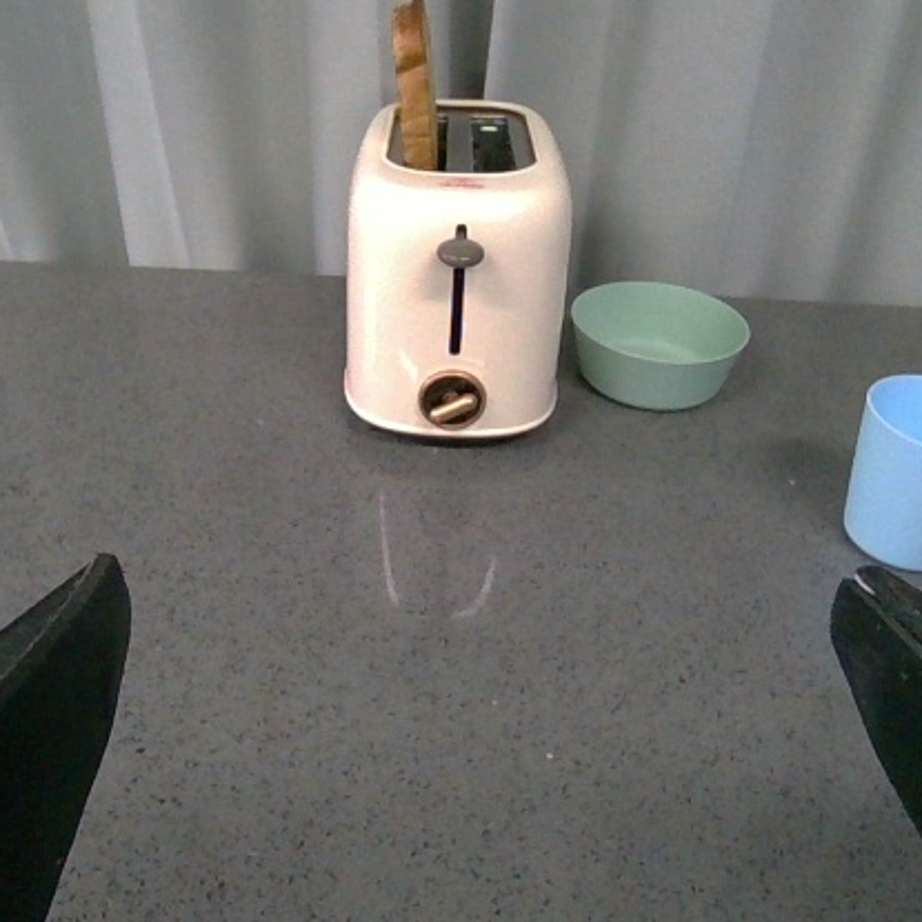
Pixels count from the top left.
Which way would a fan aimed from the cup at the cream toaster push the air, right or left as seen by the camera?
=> left
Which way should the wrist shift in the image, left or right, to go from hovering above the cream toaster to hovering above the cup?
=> right
